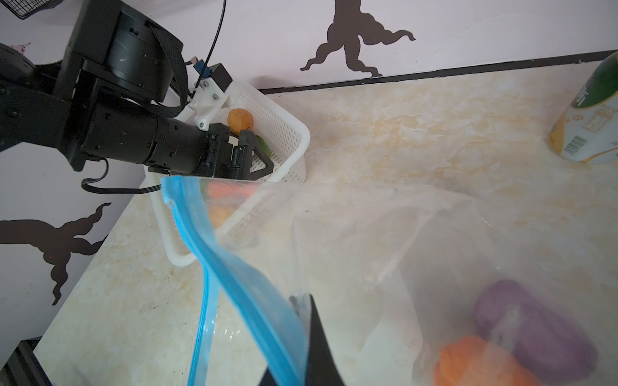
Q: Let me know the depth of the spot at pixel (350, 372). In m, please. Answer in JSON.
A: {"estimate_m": 0.248}
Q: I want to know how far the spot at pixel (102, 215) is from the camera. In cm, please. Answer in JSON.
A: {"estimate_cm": 61.0}
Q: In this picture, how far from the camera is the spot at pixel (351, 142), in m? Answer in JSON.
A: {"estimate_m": 0.413}
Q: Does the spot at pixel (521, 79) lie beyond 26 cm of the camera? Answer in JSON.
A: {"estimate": true}
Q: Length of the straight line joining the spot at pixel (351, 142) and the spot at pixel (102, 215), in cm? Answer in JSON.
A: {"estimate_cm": 70.1}
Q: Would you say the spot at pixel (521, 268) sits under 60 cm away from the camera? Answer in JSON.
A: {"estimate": true}
